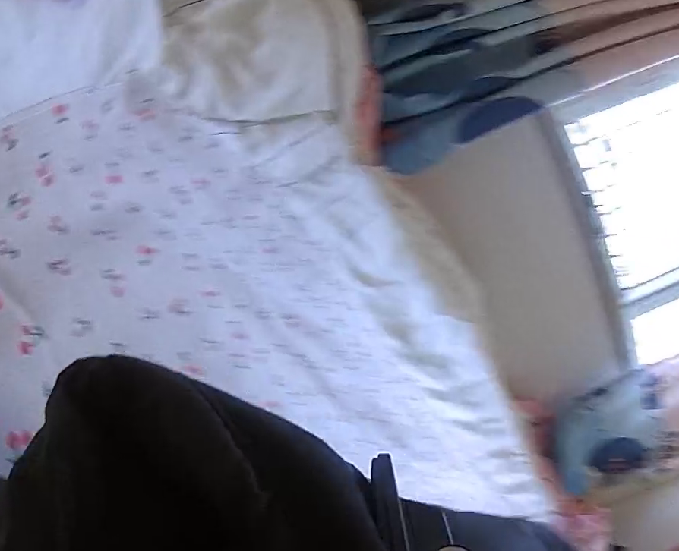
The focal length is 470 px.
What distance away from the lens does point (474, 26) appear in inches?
31.76

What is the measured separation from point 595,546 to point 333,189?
115.7 cm

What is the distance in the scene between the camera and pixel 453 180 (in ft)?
3.51

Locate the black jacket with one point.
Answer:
(162, 479)

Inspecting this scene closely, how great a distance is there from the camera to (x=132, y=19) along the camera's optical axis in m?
0.27

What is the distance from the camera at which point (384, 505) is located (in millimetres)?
88

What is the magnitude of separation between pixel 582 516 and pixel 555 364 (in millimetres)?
468

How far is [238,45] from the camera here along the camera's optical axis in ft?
1.62

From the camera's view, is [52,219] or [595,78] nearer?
[52,219]

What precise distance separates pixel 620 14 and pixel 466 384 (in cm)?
88.3

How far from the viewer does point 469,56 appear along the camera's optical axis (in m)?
0.86

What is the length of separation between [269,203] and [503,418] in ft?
2.45

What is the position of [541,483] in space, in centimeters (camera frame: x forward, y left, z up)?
(114.2, -57.7, -57.1)

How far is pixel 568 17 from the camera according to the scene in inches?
30.57

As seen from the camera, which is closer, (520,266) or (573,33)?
(573,33)

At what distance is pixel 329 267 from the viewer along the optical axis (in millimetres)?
615

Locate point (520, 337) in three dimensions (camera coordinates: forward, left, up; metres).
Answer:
(1.266, -0.519, -0.165)

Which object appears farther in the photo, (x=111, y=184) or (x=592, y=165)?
(x=592, y=165)
